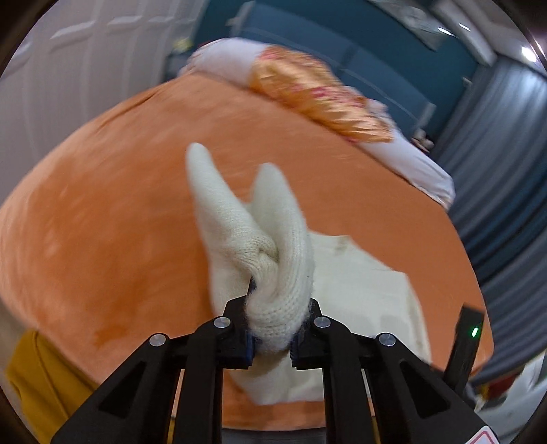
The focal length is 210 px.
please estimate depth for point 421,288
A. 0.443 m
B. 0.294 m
A. 0.443 m
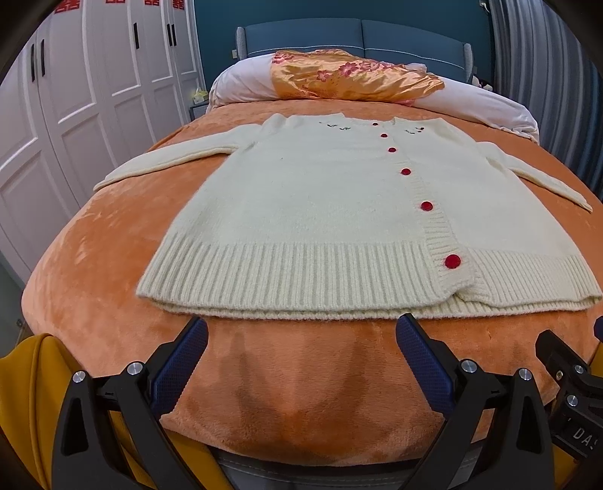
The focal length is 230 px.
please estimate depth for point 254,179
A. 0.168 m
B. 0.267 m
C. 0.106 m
B. 0.267 m
